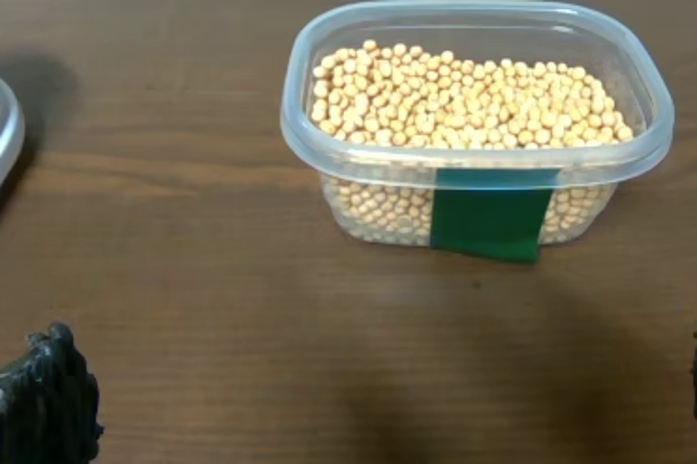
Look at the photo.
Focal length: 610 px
**Question:** From the camera's view, which side of the gripper is the green label located at 491,220 on, right or left?
**Answer:** Right

**Question:** If the beans located at 463,96 is the target, is a rightward correction in the camera view the wrong move?
**Answer:** No

**Question:** If detections are sorted by top-left-origin y in descending order, which comes first, the green label located at 491,220 or the beans located at 463,96?
**Answer:** The green label

